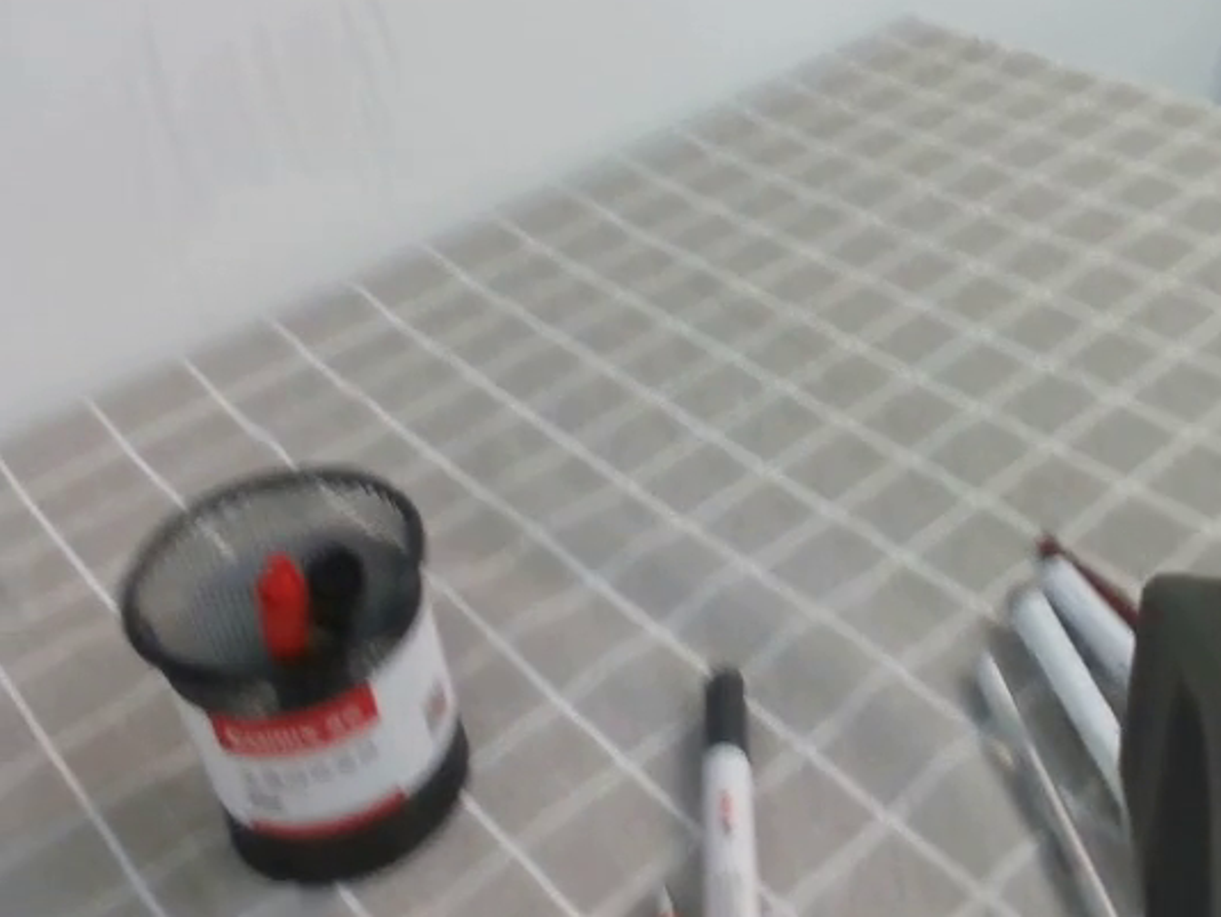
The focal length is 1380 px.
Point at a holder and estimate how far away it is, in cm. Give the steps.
Pixel: (289, 698)
Opposite edges: (181, 700), (441, 646)
Apparent size = √((441 − 181)² + (700 − 646)²) = 266 px
Real size ≈ 7.6 cm
Distance = focal length × real size / apparent size = 1380 × 7.6 / 266 = 39.4 cm
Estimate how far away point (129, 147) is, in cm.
64.7
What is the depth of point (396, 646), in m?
0.411
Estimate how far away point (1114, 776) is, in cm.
43.1
